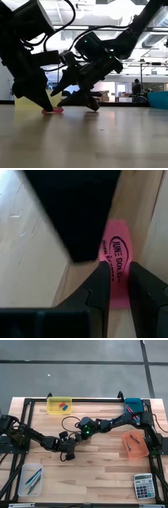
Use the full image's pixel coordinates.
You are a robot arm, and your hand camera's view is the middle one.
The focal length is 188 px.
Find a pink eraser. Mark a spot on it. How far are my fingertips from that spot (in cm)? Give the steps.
Where the fingertips would meet: at (120, 271), depth ≈ 11.0 cm
Pink eraser: at (117, 252), depth ≈ 11.5 cm
Ahead = object depth - fingertip depth = 11.5 - 11.0 = 0.5 cm
Right of the fingertips ≈ -0.2 cm
Down from the fingertips ≈ -1.1 cm
Straight-line distance = √(ahead² + right² + down²) = √(0.5² + (-0.2)² + (-1.1)²) = 1.2 cm
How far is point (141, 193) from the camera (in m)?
0.124
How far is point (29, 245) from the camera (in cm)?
13.1
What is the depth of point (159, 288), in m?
0.072
